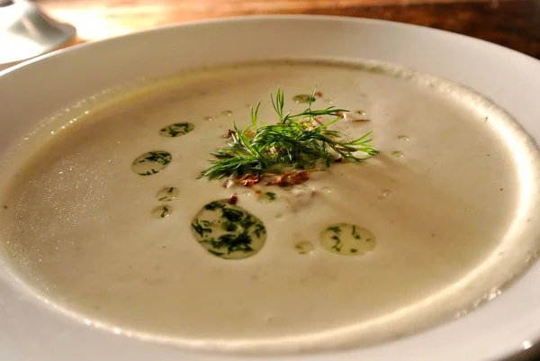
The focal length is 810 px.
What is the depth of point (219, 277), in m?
0.22
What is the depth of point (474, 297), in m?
0.21
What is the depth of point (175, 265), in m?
0.22
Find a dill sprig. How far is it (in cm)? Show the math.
Position in the image: (286, 144)
Edges: (211, 160), (369, 133)
Span in the image = √((369 − 211)² + (160 − 133)²) = 160 px
Real span ≈ 5.2 cm
Distance = focal length × real span ÷ span in the image = 810 × 5.2 ÷ 160 = 26.3 cm
